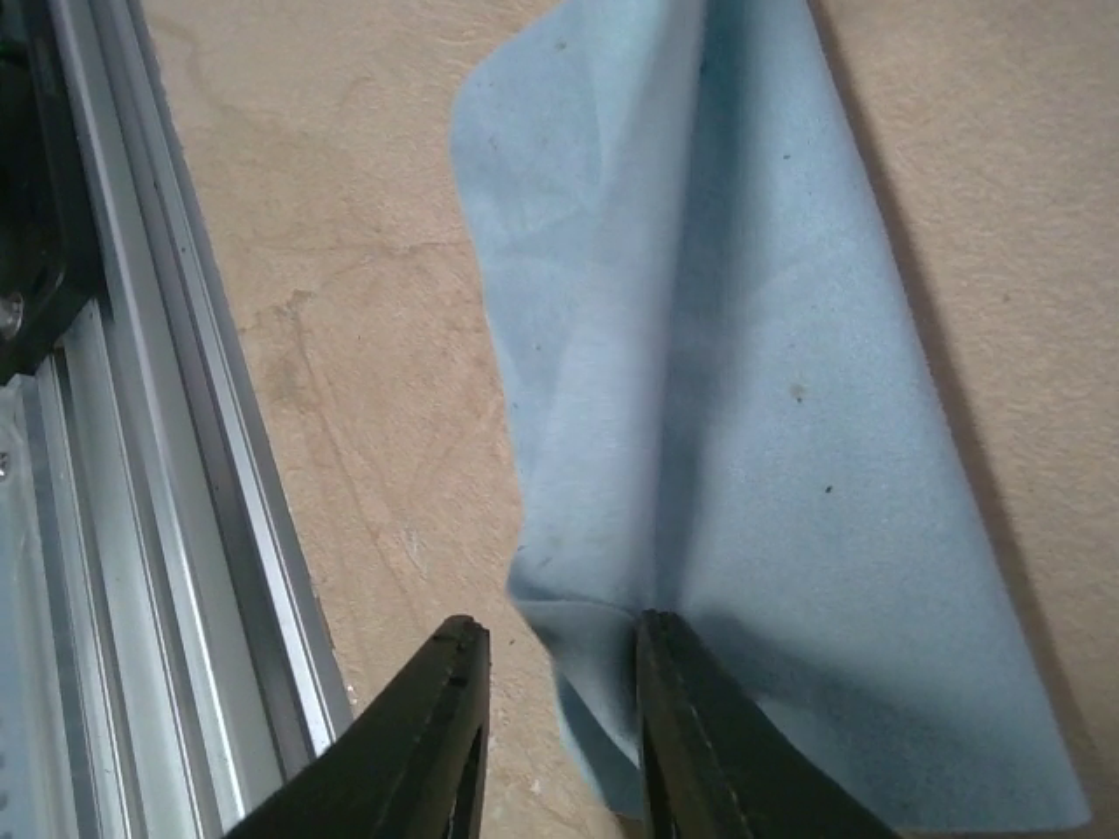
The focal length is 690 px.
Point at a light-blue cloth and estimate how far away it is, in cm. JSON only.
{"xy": [740, 464], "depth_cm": 9.5}
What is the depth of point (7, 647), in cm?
20.8
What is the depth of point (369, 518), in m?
0.134
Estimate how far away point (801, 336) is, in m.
0.092
